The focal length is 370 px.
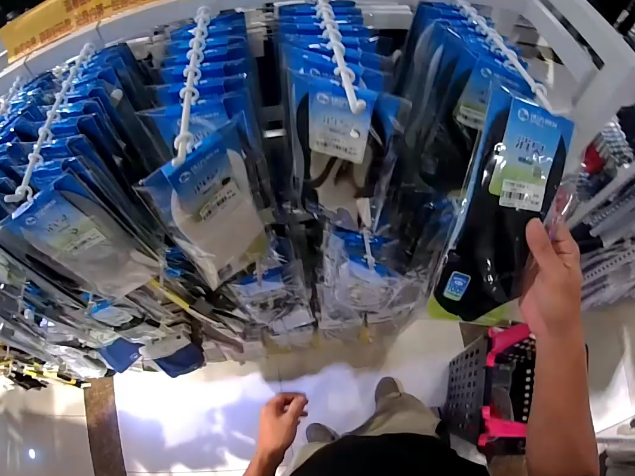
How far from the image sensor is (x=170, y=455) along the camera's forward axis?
1.382 m

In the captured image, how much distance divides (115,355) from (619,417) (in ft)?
8.361

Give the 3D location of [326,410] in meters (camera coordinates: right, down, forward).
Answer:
(0.026, 0.736, 1.443)

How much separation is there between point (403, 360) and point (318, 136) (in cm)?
146.8

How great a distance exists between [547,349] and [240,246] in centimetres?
36.4

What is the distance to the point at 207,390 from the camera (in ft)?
4.976

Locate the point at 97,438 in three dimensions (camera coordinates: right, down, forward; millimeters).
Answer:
(-1205, 997, 1464)

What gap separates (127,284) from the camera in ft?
1.439

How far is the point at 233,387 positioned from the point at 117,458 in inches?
31.59

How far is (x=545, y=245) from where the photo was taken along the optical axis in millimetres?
290

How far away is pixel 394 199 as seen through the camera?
1.842 feet

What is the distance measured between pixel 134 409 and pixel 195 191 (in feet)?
5.617

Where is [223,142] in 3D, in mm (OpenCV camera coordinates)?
(-77, -79, 286)

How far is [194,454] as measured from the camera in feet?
4.526

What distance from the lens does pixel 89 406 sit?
1537 mm

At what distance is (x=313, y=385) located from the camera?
152.8 cm

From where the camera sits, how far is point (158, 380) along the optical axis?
1.528 m

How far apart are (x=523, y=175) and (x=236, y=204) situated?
0.896 ft
